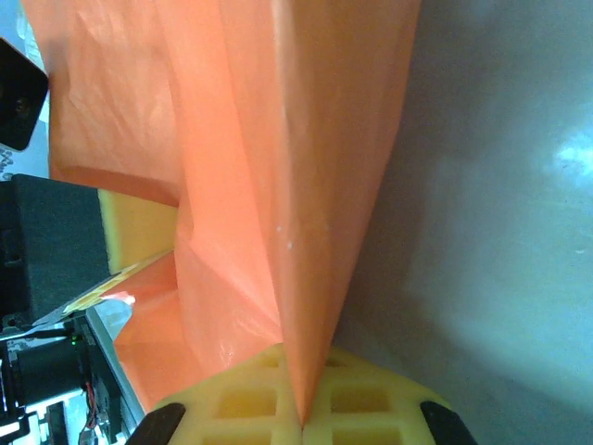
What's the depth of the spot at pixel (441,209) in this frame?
~7.6 cm.
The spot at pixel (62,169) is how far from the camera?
~17.4 cm.
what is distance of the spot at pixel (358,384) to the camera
~7.1 cm.
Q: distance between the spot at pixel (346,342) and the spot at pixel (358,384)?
~3.2 cm.
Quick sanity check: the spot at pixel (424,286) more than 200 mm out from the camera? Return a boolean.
False
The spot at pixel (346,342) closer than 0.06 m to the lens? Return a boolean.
False
